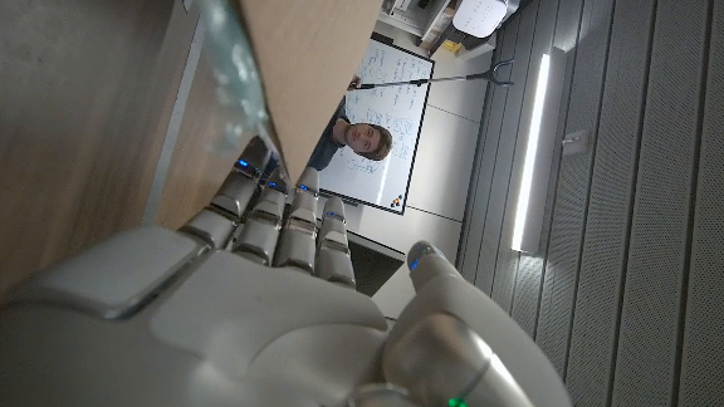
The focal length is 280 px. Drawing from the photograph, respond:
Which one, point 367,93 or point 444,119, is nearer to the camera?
point 367,93

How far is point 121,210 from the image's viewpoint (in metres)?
0.184

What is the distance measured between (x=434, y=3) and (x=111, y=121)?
2.472 metres

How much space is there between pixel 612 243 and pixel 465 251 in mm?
1077

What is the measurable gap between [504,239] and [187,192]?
6.870 ft

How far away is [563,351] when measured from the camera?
1.456 m

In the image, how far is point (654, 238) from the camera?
121.6 centimetres

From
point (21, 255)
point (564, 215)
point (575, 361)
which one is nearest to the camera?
point (21, 255)

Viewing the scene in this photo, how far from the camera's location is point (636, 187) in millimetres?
1317

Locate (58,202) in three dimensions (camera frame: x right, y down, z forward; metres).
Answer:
(-0.155, 0.000, 0.135)

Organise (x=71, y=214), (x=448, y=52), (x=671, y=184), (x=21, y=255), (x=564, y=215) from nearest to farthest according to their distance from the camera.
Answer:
(x=21, y=255) < (x=71, y=214) < (x=671, y=184) < (x=564, y=215) < (x=448, y=52)

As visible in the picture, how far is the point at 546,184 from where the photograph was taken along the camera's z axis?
1760 mm

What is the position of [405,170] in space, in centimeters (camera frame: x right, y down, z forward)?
(32.3, -23.4, 213.5)

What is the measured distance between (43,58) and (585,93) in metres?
2.150

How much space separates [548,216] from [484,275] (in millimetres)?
610

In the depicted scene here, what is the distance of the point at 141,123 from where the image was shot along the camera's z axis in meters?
0.184

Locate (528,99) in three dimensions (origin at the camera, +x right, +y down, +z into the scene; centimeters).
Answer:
(119.8, -69.4, 207.9)

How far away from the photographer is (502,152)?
222.3 cm

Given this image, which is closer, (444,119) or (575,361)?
(575,361)

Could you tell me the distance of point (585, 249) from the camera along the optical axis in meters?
1.470

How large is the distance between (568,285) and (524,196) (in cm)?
50.9

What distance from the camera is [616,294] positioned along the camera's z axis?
4.263 feet

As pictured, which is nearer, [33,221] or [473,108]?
[33,221]
